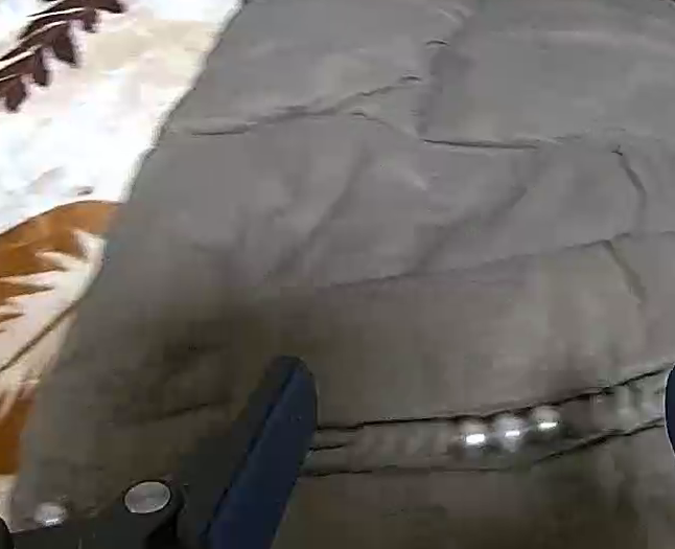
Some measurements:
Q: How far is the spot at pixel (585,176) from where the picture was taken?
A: The spot at pixel (585,176) sits about 0.183 m away.
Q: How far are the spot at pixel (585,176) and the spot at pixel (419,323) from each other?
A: About 0.069 m, straight-line.
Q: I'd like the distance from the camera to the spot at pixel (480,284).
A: Somewhere near 0.172 m.
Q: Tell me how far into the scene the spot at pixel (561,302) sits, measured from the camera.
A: It's about 0.163 m away.
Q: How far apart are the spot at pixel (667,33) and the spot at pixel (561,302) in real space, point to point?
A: About 0.134 m apart.
